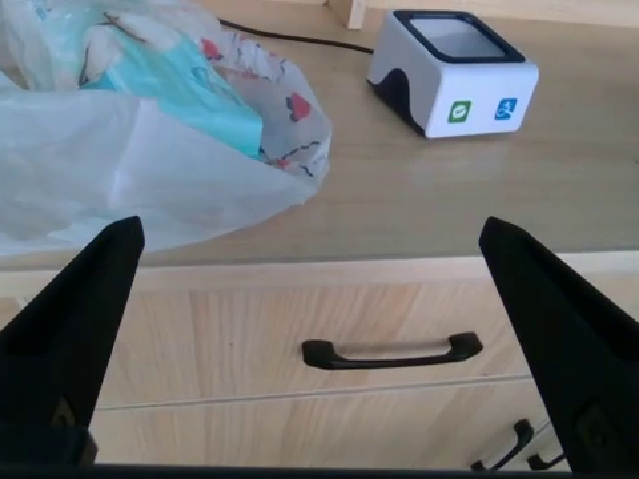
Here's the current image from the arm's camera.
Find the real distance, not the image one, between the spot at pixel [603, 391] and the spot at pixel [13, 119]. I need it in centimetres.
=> Estimated: 18.2 cm.
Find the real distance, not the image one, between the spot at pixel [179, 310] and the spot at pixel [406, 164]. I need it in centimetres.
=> Estimated: 18.5 cm.
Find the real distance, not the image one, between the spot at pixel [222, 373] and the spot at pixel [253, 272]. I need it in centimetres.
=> Estimated: 10.7 cm.
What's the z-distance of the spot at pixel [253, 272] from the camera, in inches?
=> It's roughly 9.0 in from the lens.
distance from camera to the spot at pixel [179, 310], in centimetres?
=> That's 24.4 cm.
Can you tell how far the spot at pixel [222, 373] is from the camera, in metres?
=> I'd say 0.297 m.
